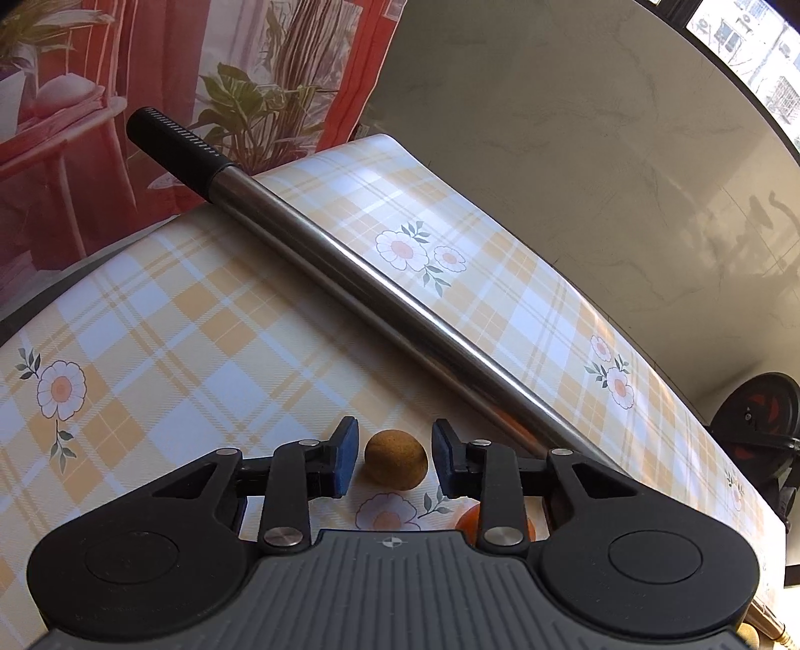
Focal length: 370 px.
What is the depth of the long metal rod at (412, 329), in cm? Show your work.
Real size: about 2.5 cm
Endpoints: (399, 346), (429, 309)
Size in pixels = sqrt((429 - 399)^2 + (346 - 309)^2) = 48 px
Depth = focal length * real size / size in pixels = 370 * 2.5 / 48 = 19.3 cm
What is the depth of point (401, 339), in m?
0.198
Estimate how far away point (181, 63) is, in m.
0.350
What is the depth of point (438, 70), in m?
1.046
